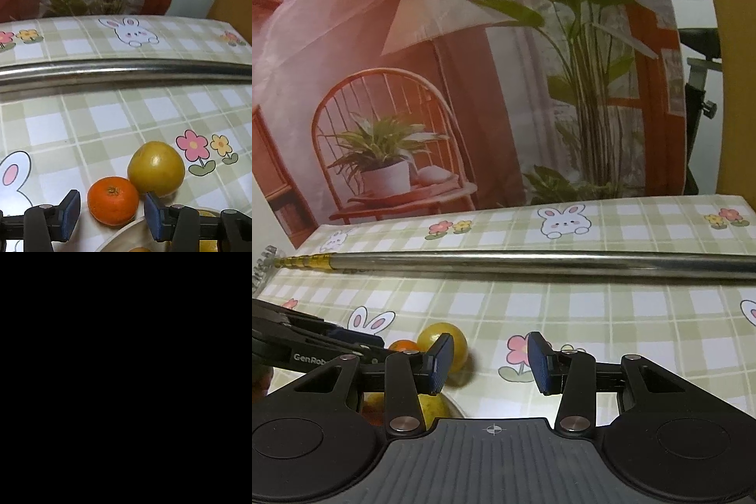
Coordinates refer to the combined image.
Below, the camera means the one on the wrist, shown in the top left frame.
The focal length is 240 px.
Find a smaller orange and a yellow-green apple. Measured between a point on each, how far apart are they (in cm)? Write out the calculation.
Smaller orange: pixel (112, 200), depth ≈ 16.8 cm
Yellow-green apple: pixel (155, 167), depth ≈ 17.7 cm
Gap in the image plane ≈ 3.9 cm
Depth gap = 17.7 - 16.8 = 0.9 cm
Distance = √(gap in the image plane² + depth gap²) = √(3.9² + 0.9²) = 4.0 cm
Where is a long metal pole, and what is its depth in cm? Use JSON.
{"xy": [83, 76], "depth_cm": 24.2}
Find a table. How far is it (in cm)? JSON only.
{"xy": [58, 127], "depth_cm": 22.3}
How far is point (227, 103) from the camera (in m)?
0.305
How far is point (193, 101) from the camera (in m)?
0.289
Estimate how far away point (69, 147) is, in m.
0.215
